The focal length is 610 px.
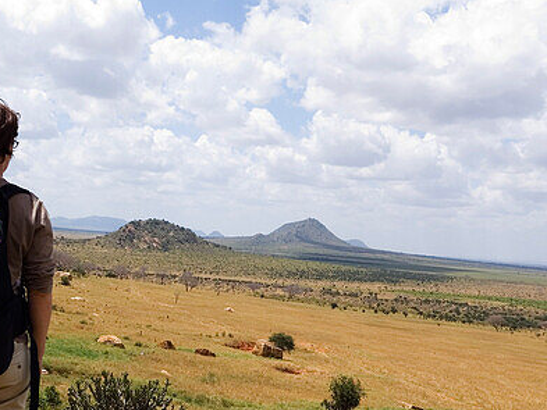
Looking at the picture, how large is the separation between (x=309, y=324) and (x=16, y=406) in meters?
63.2

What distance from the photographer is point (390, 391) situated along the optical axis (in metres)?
36.1

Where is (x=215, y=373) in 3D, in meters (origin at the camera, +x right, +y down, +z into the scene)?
(-3.46, 9.51, 33.03)

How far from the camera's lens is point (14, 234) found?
2563 millimetres

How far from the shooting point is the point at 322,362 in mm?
43142

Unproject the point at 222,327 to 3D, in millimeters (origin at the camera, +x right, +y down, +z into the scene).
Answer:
(-4984, 11241, 53736)

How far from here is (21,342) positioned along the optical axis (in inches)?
101

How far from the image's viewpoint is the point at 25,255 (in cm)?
260

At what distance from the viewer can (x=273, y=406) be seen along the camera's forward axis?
91.5ft

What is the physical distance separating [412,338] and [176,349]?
32401 millimetres

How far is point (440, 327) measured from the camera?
254ft

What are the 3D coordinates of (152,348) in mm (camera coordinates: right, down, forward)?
(-7726, 9055, 36483)

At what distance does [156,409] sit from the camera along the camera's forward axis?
44.6ft

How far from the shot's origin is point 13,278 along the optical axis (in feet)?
8.38

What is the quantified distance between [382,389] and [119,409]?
25970 mm
